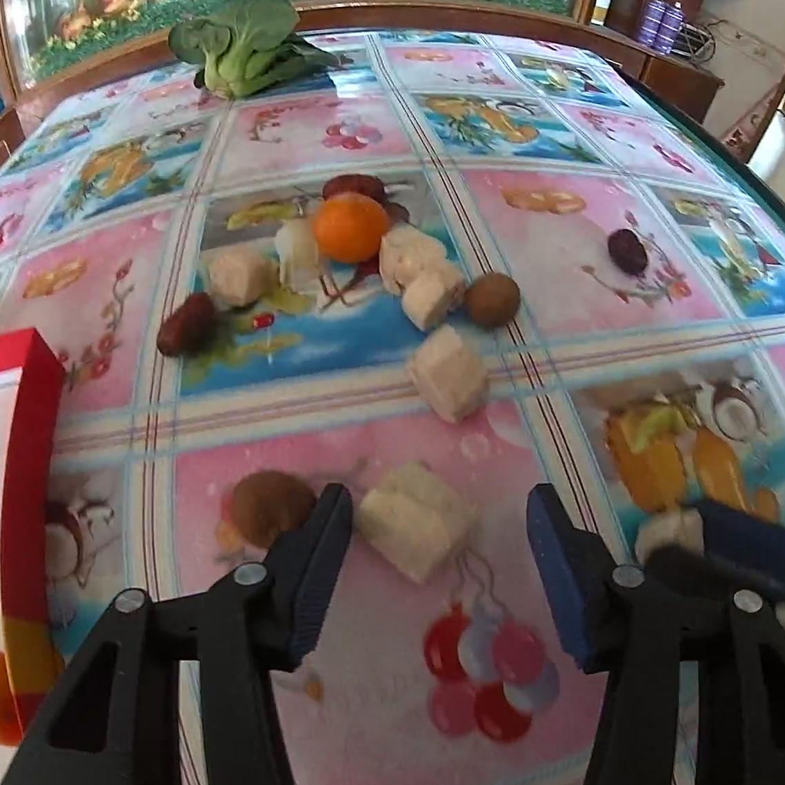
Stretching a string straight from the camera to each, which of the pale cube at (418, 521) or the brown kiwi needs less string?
the pale cube
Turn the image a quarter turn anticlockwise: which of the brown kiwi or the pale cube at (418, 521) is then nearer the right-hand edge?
the pale cube
